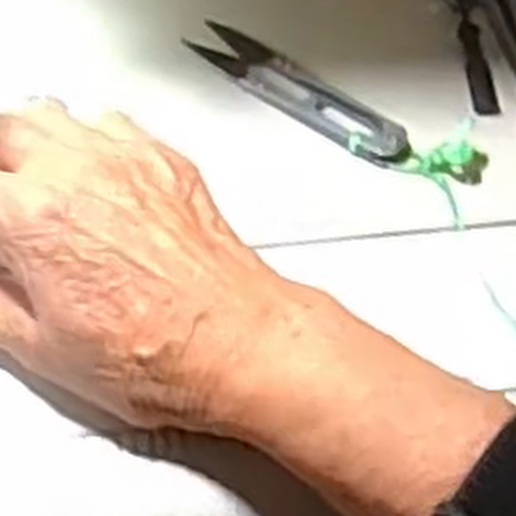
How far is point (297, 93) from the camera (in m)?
0.459
